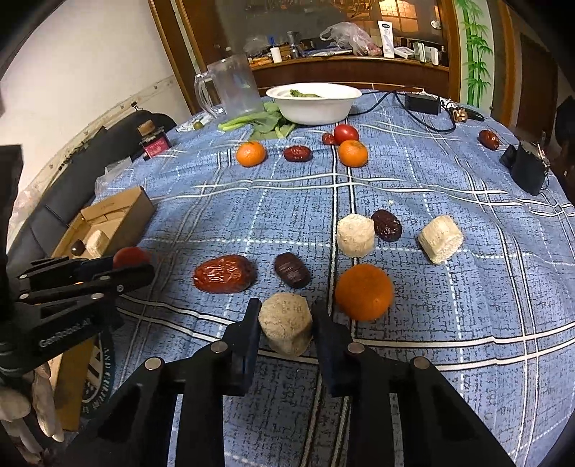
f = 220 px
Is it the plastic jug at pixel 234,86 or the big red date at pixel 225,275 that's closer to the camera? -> The big red date is closer to the camera.
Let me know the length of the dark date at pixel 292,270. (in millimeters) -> close to 27 mm
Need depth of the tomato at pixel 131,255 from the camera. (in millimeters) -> Somewhere near 145 mm.
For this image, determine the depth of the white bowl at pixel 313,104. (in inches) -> I'd say 10.1 in.
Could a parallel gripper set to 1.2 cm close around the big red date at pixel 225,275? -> nope
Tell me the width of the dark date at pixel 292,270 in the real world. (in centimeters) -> About 1.9 cm.
